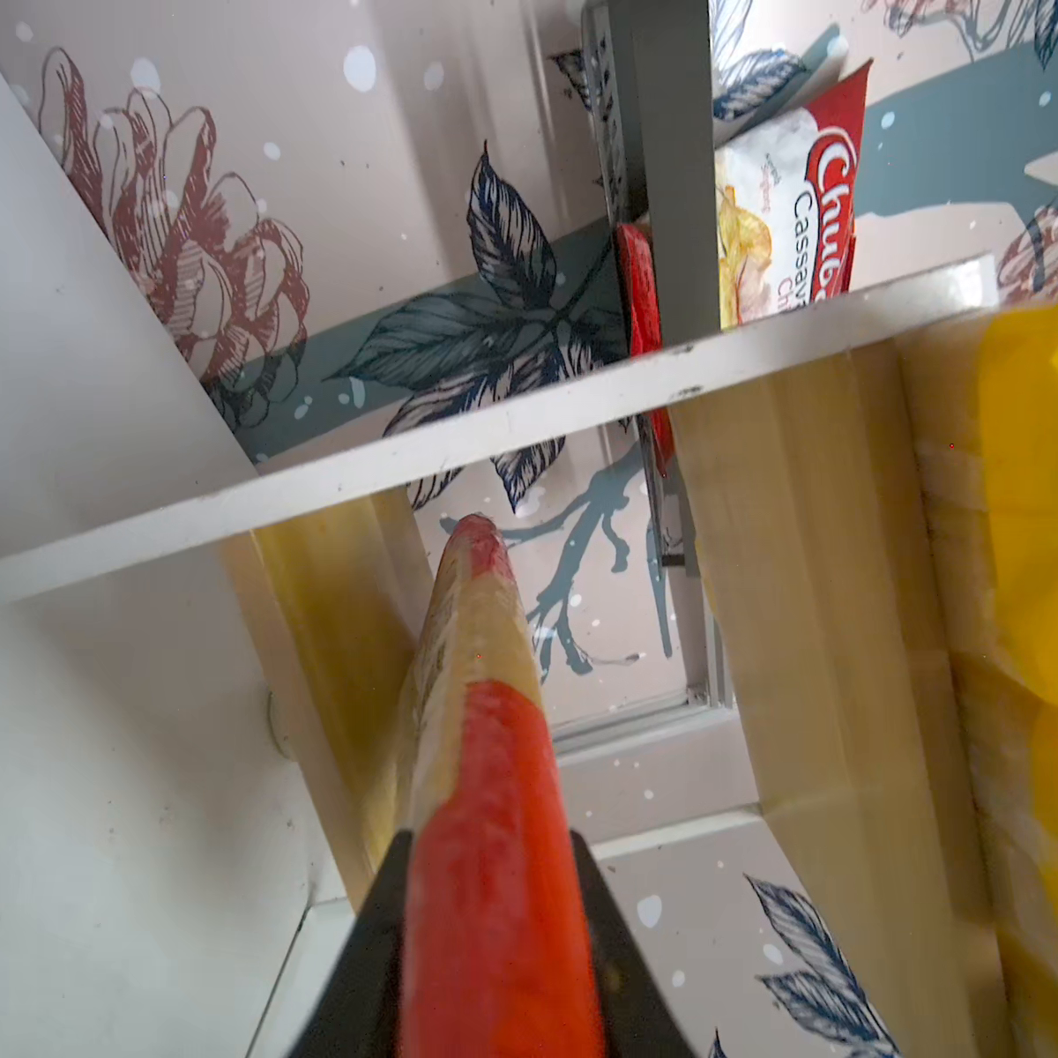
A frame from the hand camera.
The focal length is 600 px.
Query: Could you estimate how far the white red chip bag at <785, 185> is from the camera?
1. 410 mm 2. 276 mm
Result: 1
